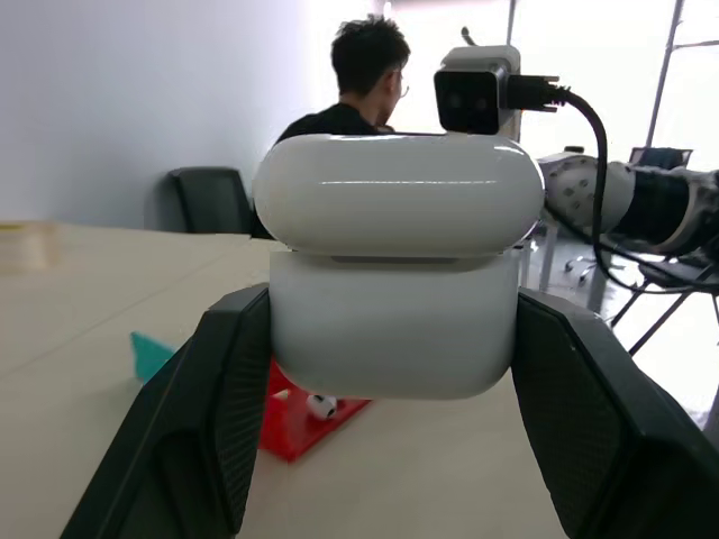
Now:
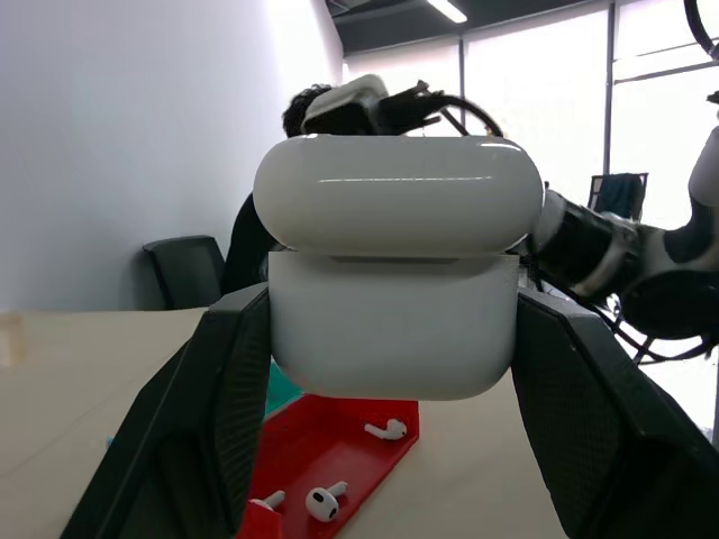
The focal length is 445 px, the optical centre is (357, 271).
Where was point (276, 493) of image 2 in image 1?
[283, 391]
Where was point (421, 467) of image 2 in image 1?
hidden
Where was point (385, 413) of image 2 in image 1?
hidden
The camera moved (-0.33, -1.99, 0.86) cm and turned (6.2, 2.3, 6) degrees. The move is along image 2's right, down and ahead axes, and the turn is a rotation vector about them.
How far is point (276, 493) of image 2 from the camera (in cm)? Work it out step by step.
In image 1: (283, 391)
Lens distortion: small
Corrected for the turn = (283, 391) rotated by (-6.2, -2.3, -6) degrees = (278, 454)
Disparity in y = 454 - 493 = -39 px
Pixels from centre = 454 - 271 = 183 px
Depth = (focal length * move down - pixels from centre * move ahead) / disparity = (445 * (-1.99) - 183 * 0.86) / (-39) = (-885.55 - 157.38) / (-39) = -1042.93 / (-39) = 26.7 cm
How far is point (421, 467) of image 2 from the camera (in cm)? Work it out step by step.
In image 1: hidden, so can't triangulate
Depth by eye: about 31.2 cm
